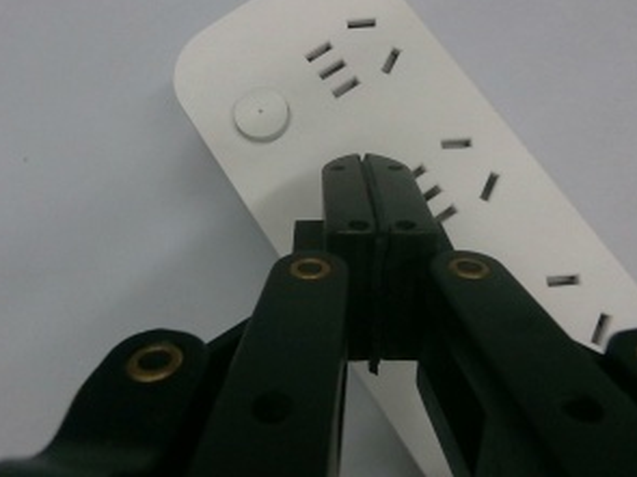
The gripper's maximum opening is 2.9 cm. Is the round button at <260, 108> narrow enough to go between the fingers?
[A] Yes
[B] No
[A]
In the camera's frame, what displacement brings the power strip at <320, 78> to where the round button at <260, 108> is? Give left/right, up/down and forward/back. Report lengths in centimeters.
1.6 cm to the left; 0.9 cm down; 0.3 cm back
